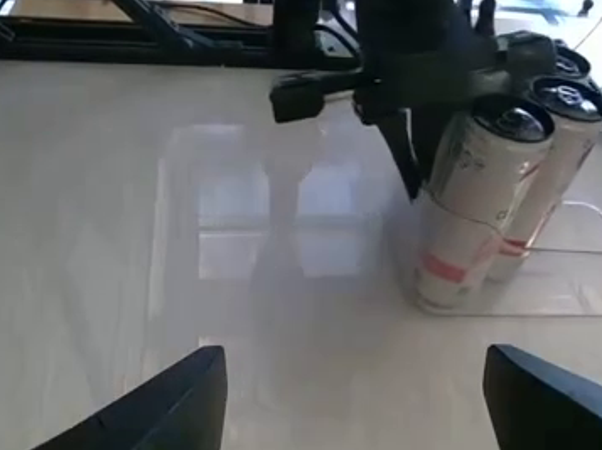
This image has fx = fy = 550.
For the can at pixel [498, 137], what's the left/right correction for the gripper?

right: 10.2 centimetres

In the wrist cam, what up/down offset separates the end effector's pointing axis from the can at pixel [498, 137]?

up: 1.7 centimetres

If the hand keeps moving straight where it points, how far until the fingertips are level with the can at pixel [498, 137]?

24.5 centimetres

